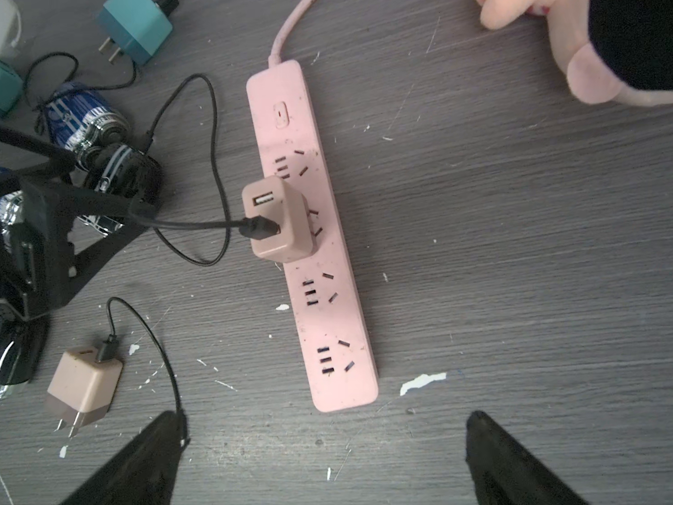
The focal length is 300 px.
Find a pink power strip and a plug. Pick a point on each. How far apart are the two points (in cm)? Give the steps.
Pink power strip: pixel (325, 301), depth ≈ 20.1 cm
Plug: pixel (133, 18), depth ≈ 25.3 cm
Gap across the image ≈ 26.7 cm
Depth gap = 25.3 - 20.1 = 5.2 cm
Straight-line distance = √(gap across the image² + depth gap²) = √(26.7² + 5.2²) = 27.2 cm
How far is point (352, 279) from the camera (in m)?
0.200
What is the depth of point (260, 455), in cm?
22.9
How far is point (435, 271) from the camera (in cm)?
21.5
